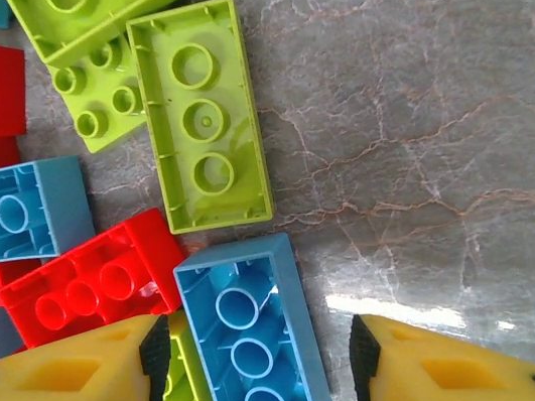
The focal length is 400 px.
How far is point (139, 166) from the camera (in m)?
0.140
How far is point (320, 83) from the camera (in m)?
0.118
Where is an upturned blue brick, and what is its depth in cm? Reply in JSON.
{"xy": [254, 335], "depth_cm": 11.5}
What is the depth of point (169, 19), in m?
0.113
